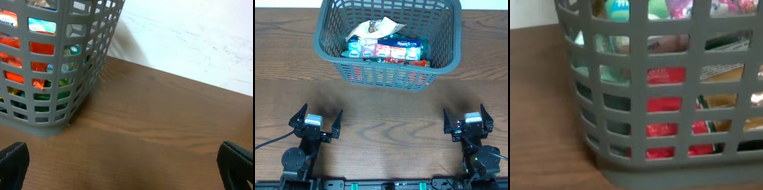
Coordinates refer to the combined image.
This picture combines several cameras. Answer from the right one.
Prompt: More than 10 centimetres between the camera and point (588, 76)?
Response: Yes

